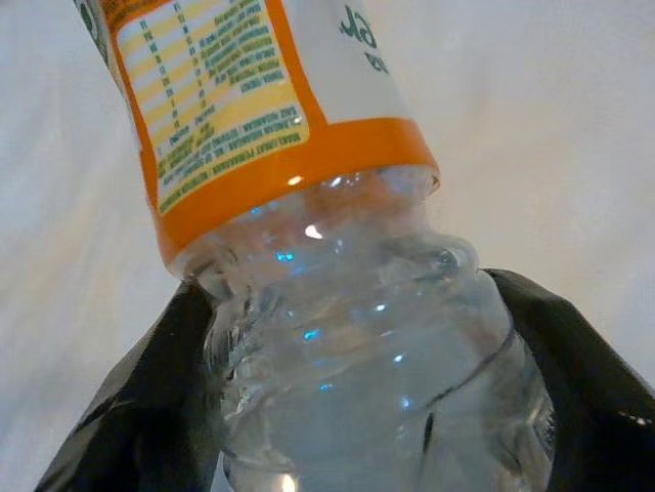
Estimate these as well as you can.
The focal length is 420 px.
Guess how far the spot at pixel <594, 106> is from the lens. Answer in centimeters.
That's 16.8 centimetres.
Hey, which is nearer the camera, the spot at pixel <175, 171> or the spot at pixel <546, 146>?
The spot at pixel <175, 171> is closer to the camera.
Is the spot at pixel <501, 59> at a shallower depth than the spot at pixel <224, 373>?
No
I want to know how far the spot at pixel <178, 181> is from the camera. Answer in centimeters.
It's 7.0 centimetres away.
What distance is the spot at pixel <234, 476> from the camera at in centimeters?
7.4 centimetres from the camera.
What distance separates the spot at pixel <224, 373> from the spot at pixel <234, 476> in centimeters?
Estimated: 1.9 centimetres.
